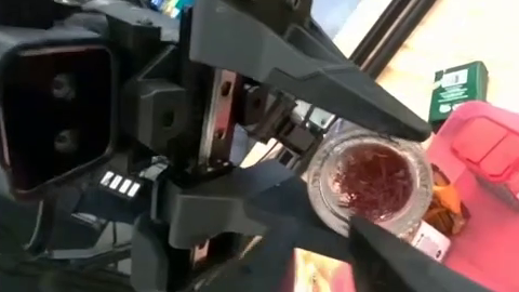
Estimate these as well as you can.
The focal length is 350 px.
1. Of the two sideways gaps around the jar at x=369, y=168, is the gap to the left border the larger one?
yes
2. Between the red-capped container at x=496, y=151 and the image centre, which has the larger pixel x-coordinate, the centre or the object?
the object
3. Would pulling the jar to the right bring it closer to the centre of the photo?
no
